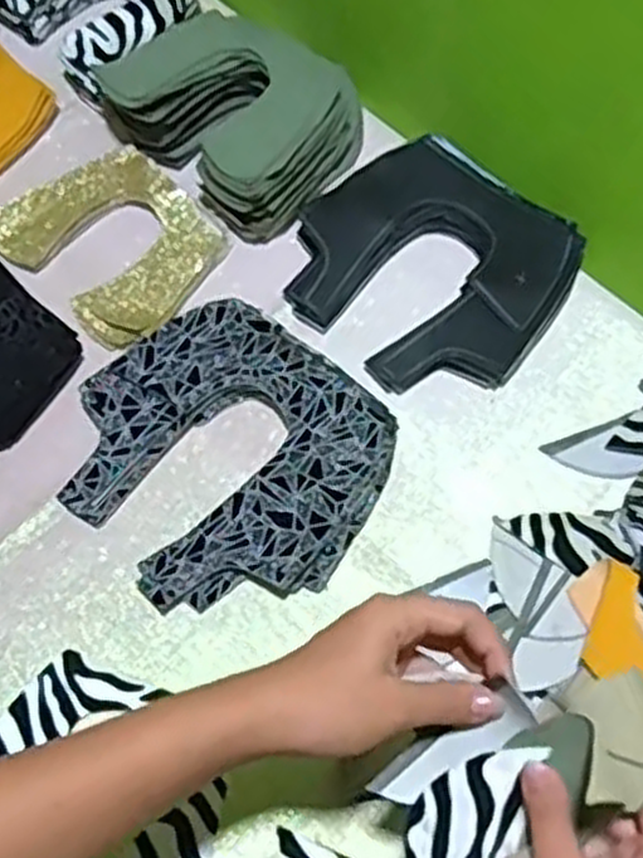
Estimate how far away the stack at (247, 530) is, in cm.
60.2
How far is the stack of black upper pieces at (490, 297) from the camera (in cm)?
68.0
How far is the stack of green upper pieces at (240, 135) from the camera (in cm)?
71.8
